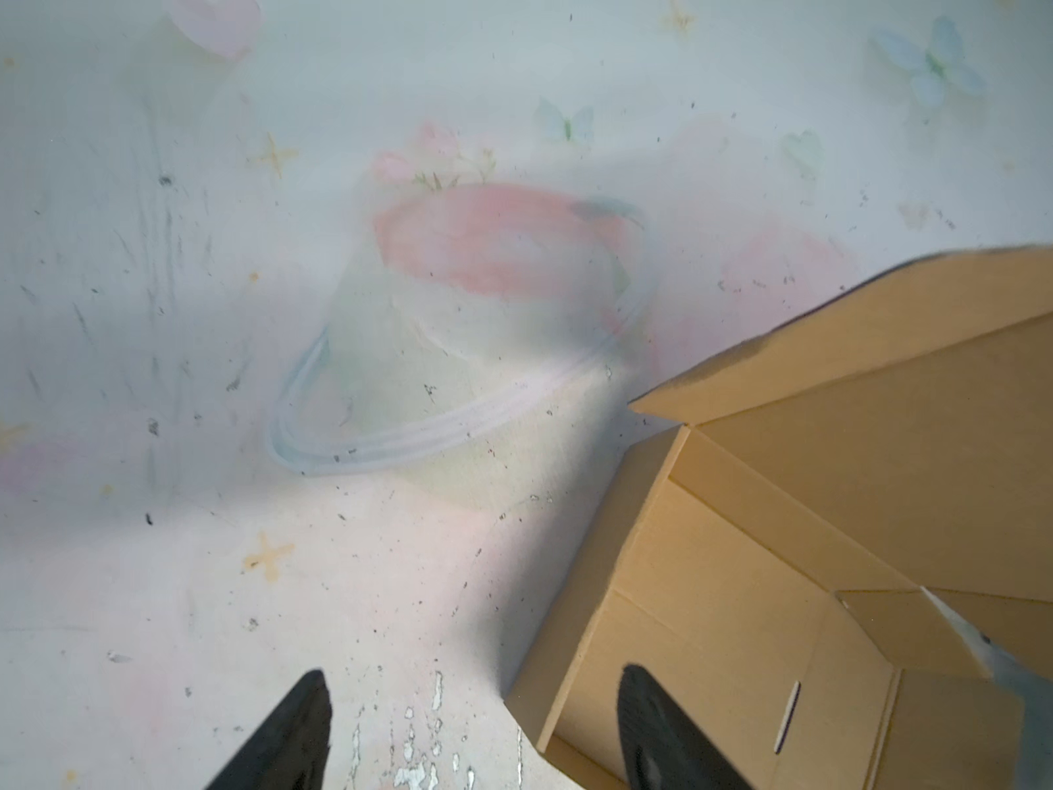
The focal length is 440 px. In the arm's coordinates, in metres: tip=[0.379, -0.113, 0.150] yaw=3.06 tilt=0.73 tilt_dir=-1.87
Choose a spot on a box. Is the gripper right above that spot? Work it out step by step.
Box: pixel (890, 451)
Going straight down, the gripper lands at: (414, 606)
Gap right in the picture ≈ 0.163 m
Gap up in the picture ≈ 0.058 m
Picture right, in the arm's axes = (cos(yaw), sin(yaw)) = (cos(3.06), sin(3.06)) = (-0.997, 0.082)
Picture up, in the arm's axes = (-sin(yaw), cos(yaw)) = (-0.082, -0.997)
Move = gap right × picture right + gap up × picture up = 0.163 × (-0.997, 0.082) + 0.058 × (-0.082, -0.997) = (-0.167, -0.044) m
Target = tip + move = (0.379, -0.113) + (-0.167, -0.044) = (0.212, -0.157) m
Length of the move = √((-0.167)² + (-0.044)²) = 0.173 m
Lined up (within 0.02 m)? 0.173 ≥ 0.02, so no
